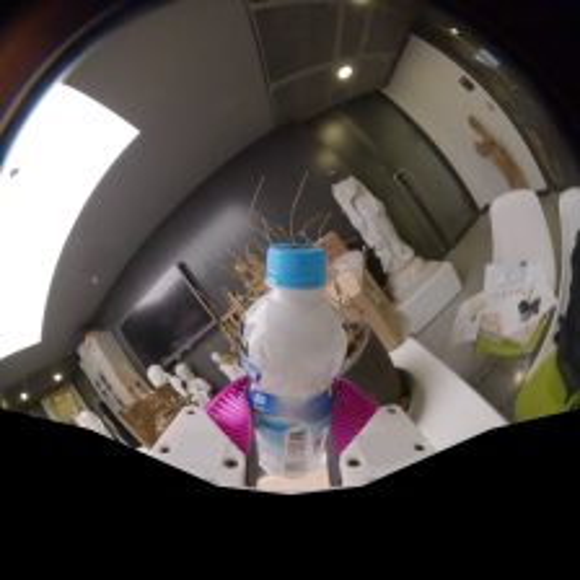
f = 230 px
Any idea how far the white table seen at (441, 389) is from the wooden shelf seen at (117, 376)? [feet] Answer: 12.2 ft.
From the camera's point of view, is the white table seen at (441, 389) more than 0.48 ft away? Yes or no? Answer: Yes.
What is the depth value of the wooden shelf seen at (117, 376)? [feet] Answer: 7.9 ft.
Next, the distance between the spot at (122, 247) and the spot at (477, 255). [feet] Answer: 14.3 ft.
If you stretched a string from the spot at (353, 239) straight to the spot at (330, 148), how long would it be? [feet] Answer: 4.3 ft.
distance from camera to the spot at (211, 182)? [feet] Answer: 8.2 ft.
